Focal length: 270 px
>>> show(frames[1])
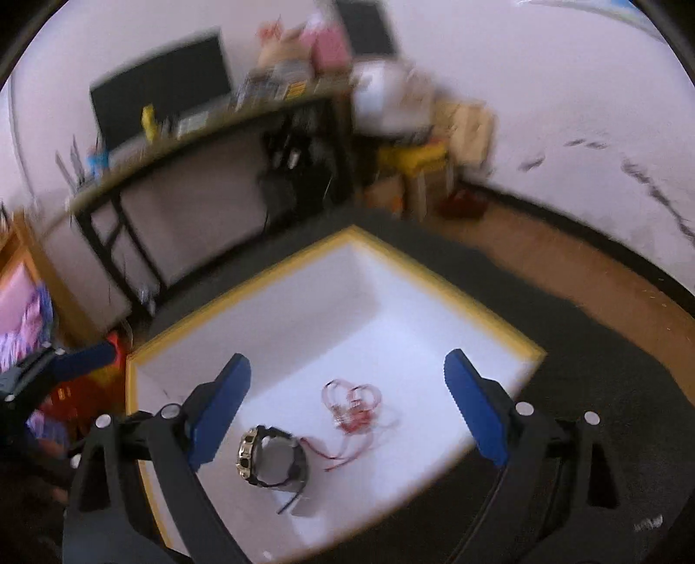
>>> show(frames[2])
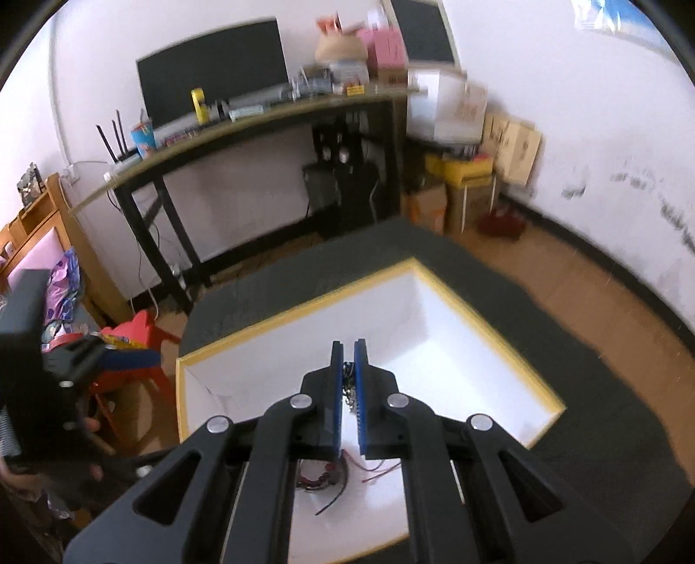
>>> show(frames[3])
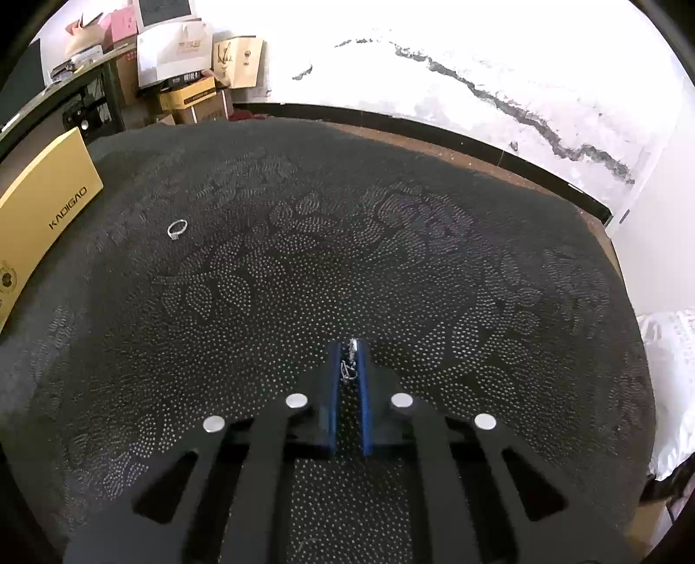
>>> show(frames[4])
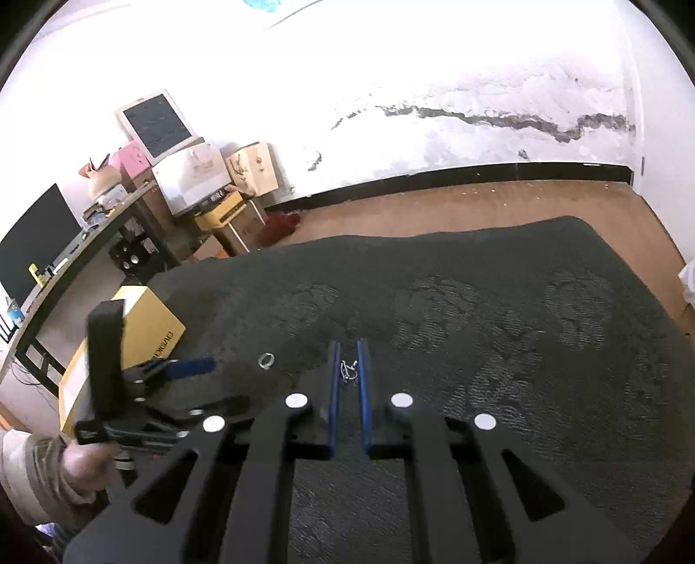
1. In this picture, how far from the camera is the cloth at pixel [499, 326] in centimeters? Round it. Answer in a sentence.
I'd estimate 22 cm.
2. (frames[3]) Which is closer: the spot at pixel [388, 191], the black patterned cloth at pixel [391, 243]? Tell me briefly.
Should be the black patterned cloth at pixel [391, 243].
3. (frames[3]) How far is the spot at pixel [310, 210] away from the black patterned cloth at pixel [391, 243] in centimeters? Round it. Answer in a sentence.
I get 7 cm.
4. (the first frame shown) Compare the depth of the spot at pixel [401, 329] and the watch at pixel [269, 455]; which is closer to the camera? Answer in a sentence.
Pretty sure it's the watch at pixel [269, 455].
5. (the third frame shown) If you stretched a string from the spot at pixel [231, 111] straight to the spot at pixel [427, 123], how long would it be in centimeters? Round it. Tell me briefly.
About 113 cm apart.
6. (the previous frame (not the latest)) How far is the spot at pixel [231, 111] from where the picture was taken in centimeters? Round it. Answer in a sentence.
Its depth is about 124 cm.
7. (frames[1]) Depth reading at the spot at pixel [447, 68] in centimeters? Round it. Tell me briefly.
About 107 cm.
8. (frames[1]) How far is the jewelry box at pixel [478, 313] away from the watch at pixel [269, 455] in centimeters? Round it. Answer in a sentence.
They're about 22 cm apart.
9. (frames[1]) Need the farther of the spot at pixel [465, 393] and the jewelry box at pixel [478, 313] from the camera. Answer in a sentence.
The jewelry box at pixel [478, 313], it's more distant.
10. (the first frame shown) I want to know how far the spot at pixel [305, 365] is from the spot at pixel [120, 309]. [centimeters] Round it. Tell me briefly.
About 137 cm apart.
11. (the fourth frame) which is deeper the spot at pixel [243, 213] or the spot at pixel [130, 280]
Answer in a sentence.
The farther one is the spot at pixel [243, 213].
